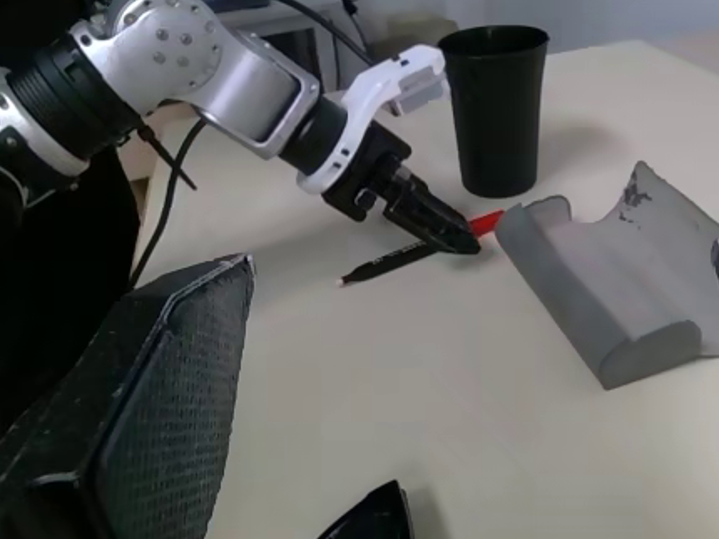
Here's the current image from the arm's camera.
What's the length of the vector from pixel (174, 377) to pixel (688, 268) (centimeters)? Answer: Best guess: 38.5 centimeters.
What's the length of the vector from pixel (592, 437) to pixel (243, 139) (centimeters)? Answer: Best guess: 24.6 centimeters.
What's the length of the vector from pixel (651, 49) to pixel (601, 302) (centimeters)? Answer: Best guess: 53.6 centimeters.
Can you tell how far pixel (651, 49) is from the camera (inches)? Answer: Pixel (651, 49) sits about 29.7 inches away.
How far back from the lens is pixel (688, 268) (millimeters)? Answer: Pixel (688, 268) sits about 388 millimeters away.
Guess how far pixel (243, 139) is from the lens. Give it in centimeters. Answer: About 38.2 centimeters.
